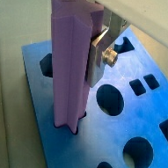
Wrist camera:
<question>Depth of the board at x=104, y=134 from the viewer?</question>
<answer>Approximately 18 cm</answer>
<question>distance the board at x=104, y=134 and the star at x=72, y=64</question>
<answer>Approximately 9 cm</answer>
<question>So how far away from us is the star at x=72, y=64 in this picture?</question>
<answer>Approximately 12 cm</answer>
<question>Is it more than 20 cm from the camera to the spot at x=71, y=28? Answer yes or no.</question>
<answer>No</answer>
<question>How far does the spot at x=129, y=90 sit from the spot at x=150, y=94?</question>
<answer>Approximately 4 cm</answer>
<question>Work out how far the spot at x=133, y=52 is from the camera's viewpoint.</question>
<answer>Approximately 27 cm</answer>
